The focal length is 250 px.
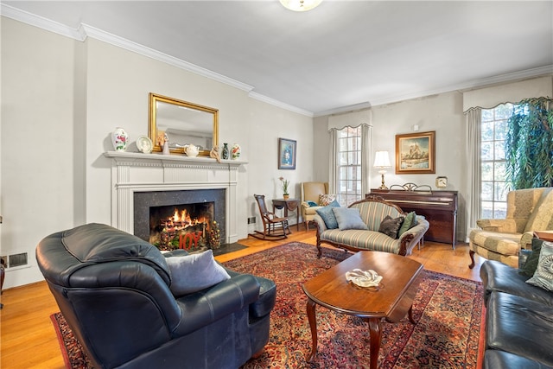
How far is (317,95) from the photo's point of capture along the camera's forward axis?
529 cm

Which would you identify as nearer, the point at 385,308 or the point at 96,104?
the point at 385,308

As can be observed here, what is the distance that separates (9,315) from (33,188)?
1297 millimetres

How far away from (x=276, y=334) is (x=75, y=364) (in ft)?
4.43

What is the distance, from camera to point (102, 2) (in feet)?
8.13

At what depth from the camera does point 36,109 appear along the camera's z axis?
2.81 meters

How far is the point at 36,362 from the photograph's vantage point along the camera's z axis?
169cm

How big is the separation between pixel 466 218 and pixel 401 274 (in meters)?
3.57

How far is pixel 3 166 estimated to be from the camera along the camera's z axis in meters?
2.63

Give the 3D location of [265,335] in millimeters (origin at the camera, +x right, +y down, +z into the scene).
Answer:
(-72, 1007, 1681)

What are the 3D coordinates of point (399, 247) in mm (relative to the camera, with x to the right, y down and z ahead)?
(1443, 739, 2957)

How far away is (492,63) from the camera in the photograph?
375cm

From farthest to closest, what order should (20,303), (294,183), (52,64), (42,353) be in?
(294,183), (52,64), (20,303), (42,353)

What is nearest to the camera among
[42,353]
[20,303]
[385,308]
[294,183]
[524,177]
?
[385,308]

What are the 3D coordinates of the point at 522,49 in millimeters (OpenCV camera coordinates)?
(3280, -1799, 3367)

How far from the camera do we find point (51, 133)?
2.90m

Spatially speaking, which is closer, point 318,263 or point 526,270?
point 526,270

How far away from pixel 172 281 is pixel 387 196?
449cm

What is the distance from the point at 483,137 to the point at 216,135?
470cm

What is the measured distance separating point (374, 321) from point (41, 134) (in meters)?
3.75

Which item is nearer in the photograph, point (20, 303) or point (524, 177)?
point (20, 303)

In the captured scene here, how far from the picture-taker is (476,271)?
3.23m

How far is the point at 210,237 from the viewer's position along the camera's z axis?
13.8 feet
